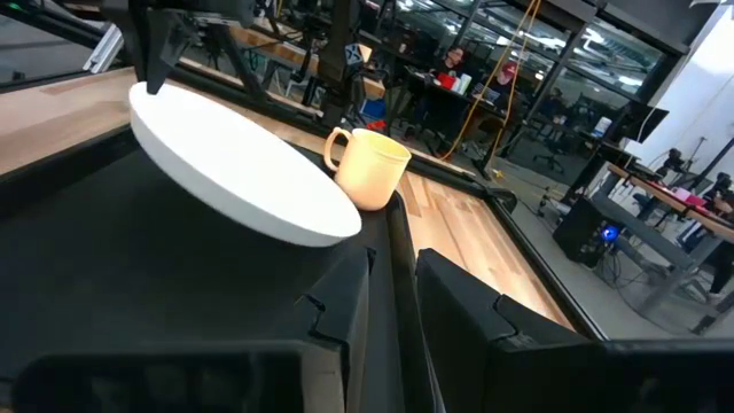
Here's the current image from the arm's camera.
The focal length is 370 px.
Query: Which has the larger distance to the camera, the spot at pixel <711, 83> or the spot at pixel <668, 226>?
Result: The farther one is the spot at pixel <711, 83>.
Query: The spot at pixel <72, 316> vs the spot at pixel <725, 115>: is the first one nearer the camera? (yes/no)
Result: yes
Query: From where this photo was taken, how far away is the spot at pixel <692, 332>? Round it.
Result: Somewhere near 2.9 m.
